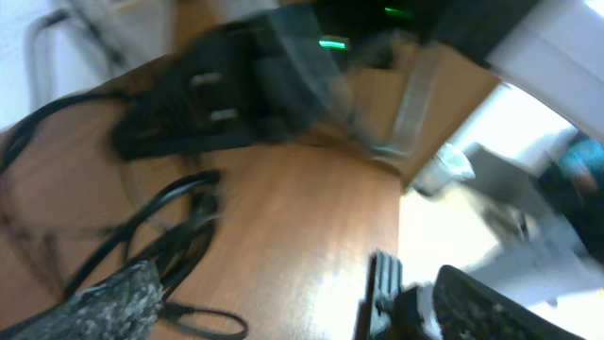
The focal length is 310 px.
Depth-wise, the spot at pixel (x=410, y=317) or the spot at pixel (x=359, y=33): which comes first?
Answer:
the spot at pixel (x=359, y=33)
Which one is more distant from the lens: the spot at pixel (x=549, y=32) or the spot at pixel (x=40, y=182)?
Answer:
the spot at pixel (x=40, y=182)
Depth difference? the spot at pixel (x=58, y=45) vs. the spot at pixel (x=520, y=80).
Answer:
roughly 39.2 cm
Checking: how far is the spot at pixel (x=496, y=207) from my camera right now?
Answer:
roughly 265.7 cm
